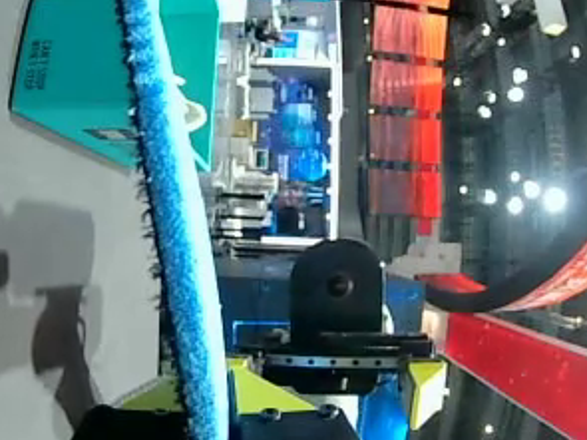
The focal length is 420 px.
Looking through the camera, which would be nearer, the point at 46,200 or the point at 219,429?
the point at 219,429

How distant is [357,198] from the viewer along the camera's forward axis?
7389 mm

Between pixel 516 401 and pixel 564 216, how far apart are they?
241.4 centimetres

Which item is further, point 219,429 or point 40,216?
point 40,216

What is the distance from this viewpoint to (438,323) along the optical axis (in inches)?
261.01

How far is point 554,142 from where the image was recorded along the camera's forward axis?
4.96 meters

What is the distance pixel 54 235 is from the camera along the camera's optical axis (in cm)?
42.9

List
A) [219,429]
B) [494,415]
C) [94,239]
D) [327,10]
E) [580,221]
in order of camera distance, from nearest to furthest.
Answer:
[219,429] < [94,239] < [580,221] < [494,415] < [327,10]

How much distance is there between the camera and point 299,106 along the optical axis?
23.804ft

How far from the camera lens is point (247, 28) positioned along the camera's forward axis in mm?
6762

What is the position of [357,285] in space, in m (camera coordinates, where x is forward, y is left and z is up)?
(0.288, -0.044, -0.045)

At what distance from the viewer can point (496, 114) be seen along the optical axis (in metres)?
6.26

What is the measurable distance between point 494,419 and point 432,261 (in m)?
3.01

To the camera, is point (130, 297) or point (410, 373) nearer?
point (410, 373)

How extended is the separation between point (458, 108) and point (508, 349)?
4255mm

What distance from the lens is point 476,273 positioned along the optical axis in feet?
21.82

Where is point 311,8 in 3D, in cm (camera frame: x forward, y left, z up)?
(707.6, -42.1, 385.9)

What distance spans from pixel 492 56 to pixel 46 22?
24.463 ft

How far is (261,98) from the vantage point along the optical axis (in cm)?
723.2

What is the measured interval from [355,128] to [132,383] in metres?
7.00

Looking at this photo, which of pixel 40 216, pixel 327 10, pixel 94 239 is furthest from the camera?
pixel 327 10

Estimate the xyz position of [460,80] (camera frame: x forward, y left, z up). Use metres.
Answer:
(6.959, -3.097, 2.483)

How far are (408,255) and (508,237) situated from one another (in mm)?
1967
